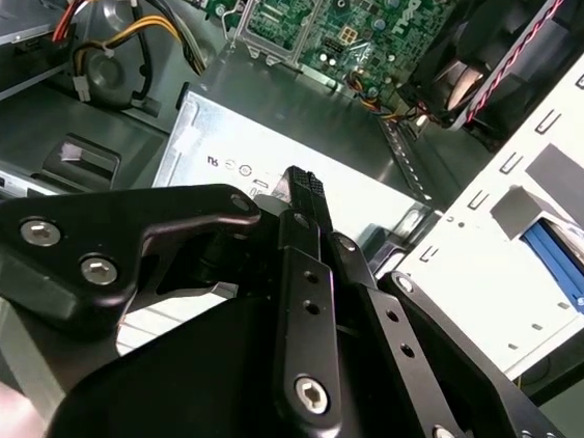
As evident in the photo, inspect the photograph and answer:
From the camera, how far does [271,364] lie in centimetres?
6.8

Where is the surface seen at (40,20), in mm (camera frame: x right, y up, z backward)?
(-168, 133, -265)

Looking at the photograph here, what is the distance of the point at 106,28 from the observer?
31.1 centimetres

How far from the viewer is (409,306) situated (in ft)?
0.356

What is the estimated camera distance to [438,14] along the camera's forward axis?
0.297 metres

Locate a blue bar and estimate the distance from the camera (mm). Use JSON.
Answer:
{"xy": [560, 258], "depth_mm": 330}

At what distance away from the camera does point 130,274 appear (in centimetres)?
7.3

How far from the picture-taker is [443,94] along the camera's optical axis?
24.5 cm

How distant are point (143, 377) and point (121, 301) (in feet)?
0.044

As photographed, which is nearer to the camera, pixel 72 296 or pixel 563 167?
pixel 72 296

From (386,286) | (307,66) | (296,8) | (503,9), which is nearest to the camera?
(386,286)

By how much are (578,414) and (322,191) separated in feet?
7.096

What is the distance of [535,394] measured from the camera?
6.061 feet

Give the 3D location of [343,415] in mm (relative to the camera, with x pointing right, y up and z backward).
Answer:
(9, -34, -71)

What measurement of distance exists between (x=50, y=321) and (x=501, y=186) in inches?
7.63

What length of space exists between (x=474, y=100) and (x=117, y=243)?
0.170m

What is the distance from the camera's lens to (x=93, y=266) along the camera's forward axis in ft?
0.230

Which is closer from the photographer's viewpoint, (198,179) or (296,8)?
(198,179)
